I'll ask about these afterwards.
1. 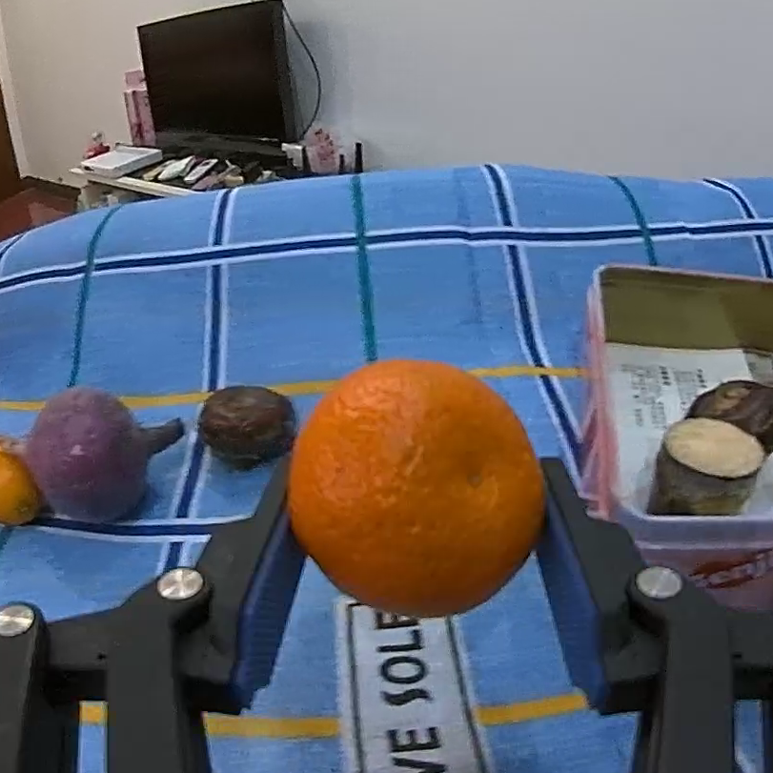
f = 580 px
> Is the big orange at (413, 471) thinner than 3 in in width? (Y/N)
Y
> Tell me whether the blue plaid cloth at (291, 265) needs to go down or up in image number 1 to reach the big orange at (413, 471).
down
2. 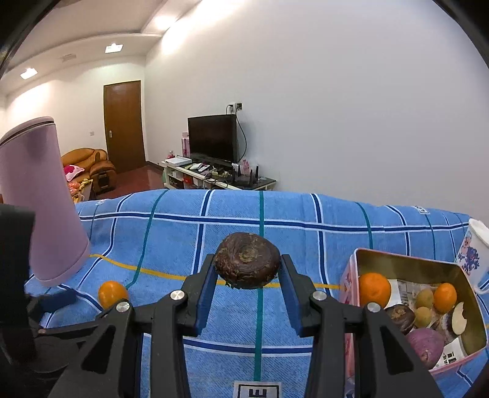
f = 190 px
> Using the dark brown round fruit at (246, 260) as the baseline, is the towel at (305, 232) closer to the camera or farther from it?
farther
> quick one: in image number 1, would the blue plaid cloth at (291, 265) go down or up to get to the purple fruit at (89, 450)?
down
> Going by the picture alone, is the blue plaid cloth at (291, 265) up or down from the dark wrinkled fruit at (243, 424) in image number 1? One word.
up
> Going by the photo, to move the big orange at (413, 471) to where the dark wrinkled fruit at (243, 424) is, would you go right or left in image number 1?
left
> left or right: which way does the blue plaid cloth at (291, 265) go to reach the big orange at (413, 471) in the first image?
right
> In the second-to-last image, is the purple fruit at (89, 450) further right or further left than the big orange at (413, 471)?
left
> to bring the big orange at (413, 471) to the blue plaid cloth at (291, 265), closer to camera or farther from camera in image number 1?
farther
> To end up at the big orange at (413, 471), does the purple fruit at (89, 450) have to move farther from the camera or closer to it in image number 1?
closer
